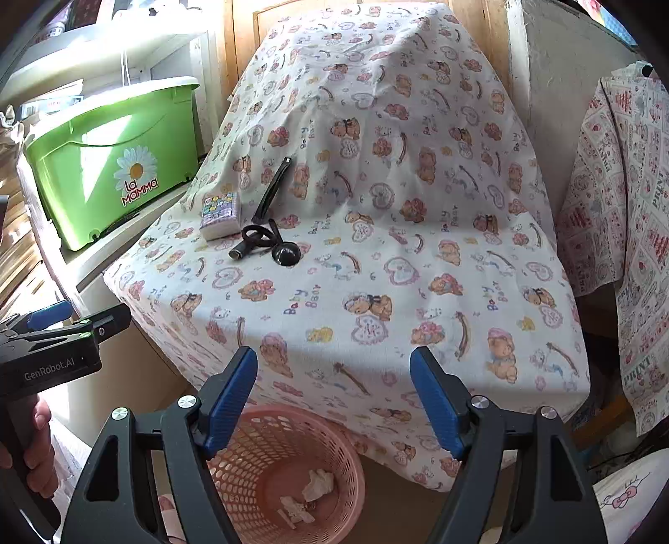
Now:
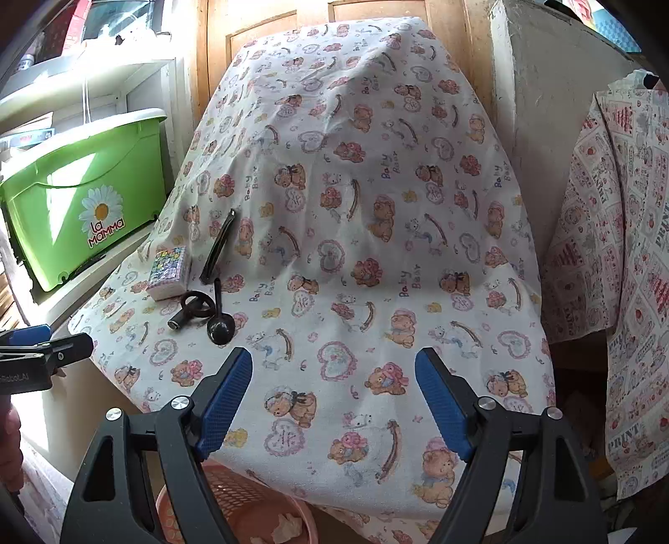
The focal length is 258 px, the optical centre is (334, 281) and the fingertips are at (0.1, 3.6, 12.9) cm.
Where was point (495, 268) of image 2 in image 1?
[517, 215]
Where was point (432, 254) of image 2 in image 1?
[467, 197]
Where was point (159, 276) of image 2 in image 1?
[214, 216]
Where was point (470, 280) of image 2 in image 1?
[497, 223]
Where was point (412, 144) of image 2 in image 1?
[445, 110]
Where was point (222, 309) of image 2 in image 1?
[283, 240]
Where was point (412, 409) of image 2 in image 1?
[471, 307]
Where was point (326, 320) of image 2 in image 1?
[386, 242]
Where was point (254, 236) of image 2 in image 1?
[310, 179]
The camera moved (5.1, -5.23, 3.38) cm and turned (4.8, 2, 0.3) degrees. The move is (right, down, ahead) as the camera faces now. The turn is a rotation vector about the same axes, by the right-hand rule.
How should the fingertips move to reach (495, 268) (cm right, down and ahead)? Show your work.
Match in image 1: (517, 215)
Lens distortion: too large to triangulate
Estimated depth ≈ 26.0 cm
Right of the camera ≈ 19.0 cm
Down from the camera ≈ -1.6 cm
From the fingertips = (right, down, depth) - fingertips = (19.0, -1.6, 26.0) - (0.1, 3.6, 12.9) = (18.9, -5.2, 13.1) cm
Between the fingers? no
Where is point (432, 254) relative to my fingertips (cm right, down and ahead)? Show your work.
Match in image 1: (467, 197)
Lens distortion: too large to triangulate
Estimated depth ≈ 25.7 cm
Right of the camera ≈ 10.4 cm
Down from the camera ≈ -2.9 cm
From the fingertips = (right, down, depth) - fingertips = (10.4, -2.9, 25.7) - (0.1, 3.6, 12.9) = (10.3, -6.5, 12.8) cm
Between the fingers? no
